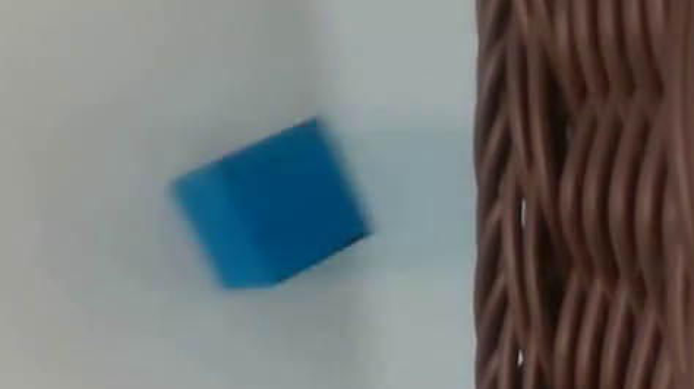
the large blue block @ (271,208) width (real) (centimetres) ... 6.3
